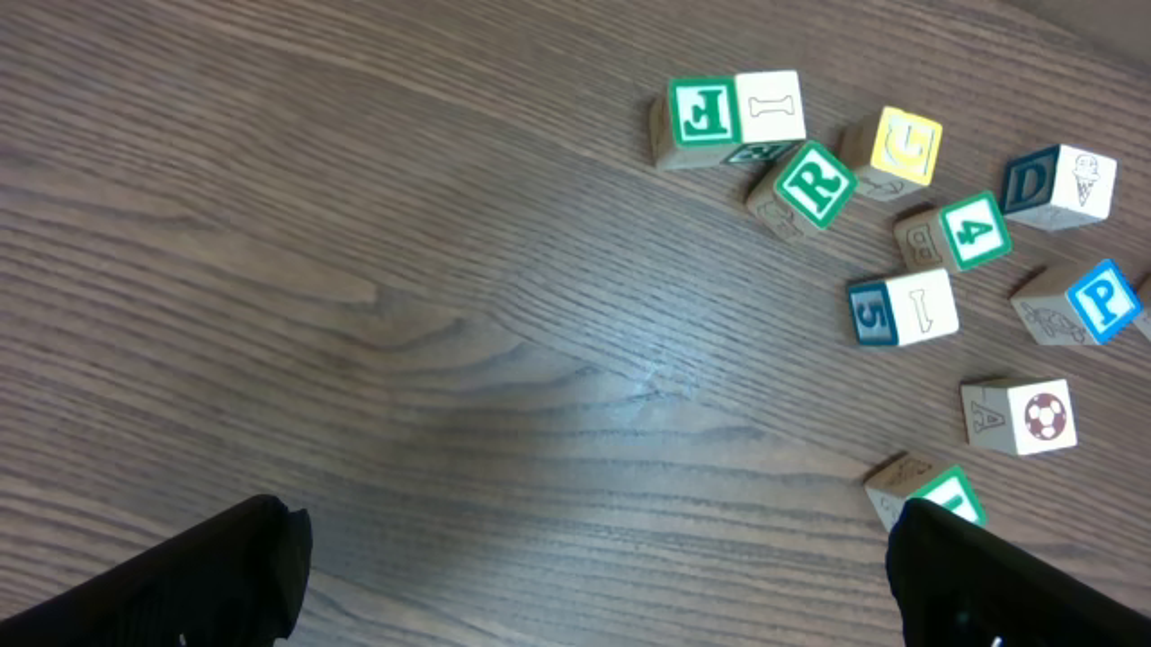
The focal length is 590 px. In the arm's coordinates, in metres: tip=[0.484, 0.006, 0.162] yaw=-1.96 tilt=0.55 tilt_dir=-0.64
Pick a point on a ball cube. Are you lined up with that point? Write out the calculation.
Ball cube: at (1017, 410)
Spot straight below the gripper: (517, 427)
Gap right in the picture ≈ 0.221 m
Gap up in the picture ≈ 0.009 m
Picture right, in the arm's axes = (cos(yaw), sin(yaw)) = (cos(-1.96), sin(-1.96)) = (-0.379, -0.925)
Picture up, in the arm's axes = (-sin(yaw), cos(yaw)) = (0.925, -0.379)
Move = gap right × picture right + gap up × picture up = 0.221 × (-0.379, -0.925) + 0.009 × (0.925, -0.379) = (-0.075, -0.208) m
Target = tip + move = (0.484, 0.006) + (-0.075, -0.208) = (0.409, -0.202) m
Length of the move = √((-0.075)² + (-0.208)²) = 0.221 m
Lined up (within 0.02 m)? 0.221 ≥ 0.02, so no
